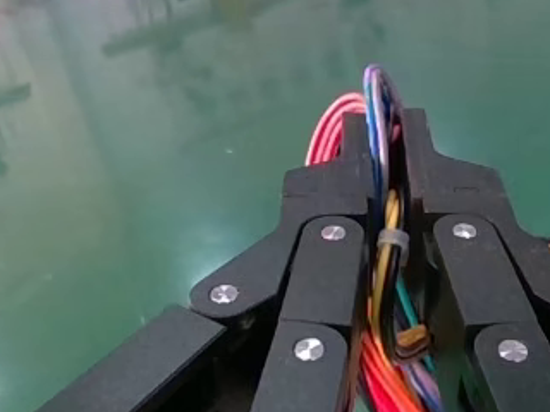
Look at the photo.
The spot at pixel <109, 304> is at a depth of 271 cm.
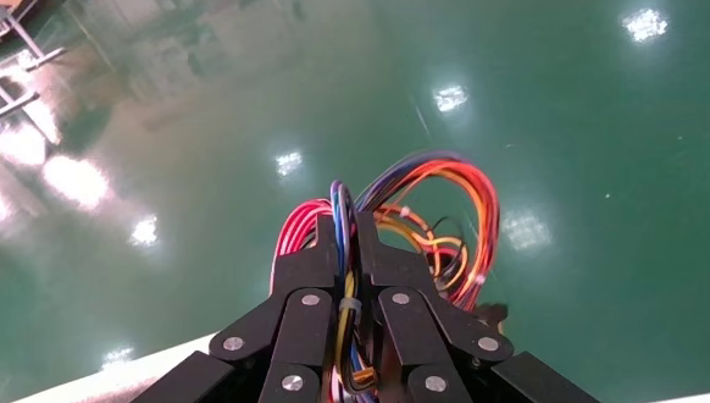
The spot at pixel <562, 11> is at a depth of 223 cm.
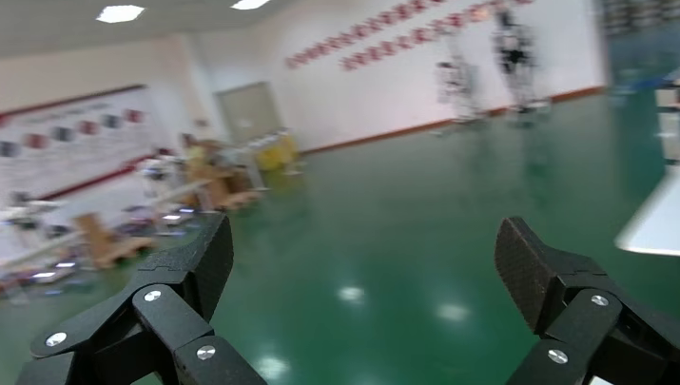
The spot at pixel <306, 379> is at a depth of 210 cm.
